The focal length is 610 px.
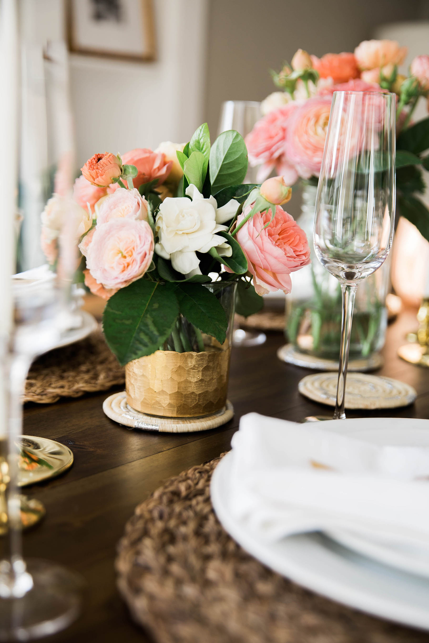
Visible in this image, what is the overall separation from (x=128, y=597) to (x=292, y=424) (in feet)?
0.55

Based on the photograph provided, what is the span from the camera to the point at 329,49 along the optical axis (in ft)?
9.82

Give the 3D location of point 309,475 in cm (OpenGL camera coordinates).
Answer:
(6, -9, -37)

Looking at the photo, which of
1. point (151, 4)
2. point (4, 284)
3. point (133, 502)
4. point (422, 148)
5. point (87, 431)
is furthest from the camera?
point (151, 4)

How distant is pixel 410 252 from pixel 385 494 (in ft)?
3.67

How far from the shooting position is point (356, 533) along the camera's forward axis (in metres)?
0.36

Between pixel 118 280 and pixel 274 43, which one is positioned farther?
pixel 274 43

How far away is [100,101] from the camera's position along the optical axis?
2539 mm

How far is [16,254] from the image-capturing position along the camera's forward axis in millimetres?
371

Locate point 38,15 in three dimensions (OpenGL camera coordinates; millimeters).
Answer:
(-102, 178, -354)

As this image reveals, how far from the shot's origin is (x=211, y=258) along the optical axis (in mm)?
634

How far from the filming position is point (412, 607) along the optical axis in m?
0.32

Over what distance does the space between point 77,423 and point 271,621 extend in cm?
37

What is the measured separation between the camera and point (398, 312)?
1.36 metres

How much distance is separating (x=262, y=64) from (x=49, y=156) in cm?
260

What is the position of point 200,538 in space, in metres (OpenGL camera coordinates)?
(-0.01, -0.14, -0.40)

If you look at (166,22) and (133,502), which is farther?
(166,22)

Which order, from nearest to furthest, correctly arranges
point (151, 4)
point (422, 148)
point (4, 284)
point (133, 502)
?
point (4, 284) → point (133, 502) → point (422, 148) → point (151, 4)

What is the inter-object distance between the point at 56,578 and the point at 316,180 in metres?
0.71

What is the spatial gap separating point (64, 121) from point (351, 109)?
354 mm

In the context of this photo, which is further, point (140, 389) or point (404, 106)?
point (404, 106)

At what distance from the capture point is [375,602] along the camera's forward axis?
1.06ft

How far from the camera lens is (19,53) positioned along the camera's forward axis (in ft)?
1.13
